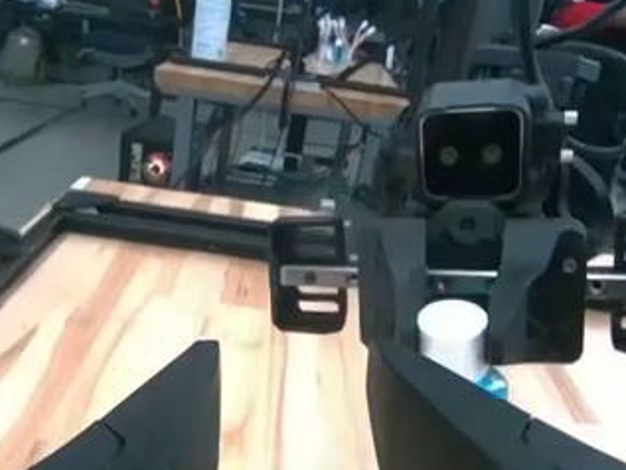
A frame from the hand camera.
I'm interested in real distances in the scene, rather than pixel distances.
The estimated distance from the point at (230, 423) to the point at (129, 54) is 4542mm.
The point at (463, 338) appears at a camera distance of 211mm.
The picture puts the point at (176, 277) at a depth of 613mm.
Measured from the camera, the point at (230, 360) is 496mm away.
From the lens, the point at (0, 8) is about 4084mm away.
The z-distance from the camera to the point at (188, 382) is 83mm.
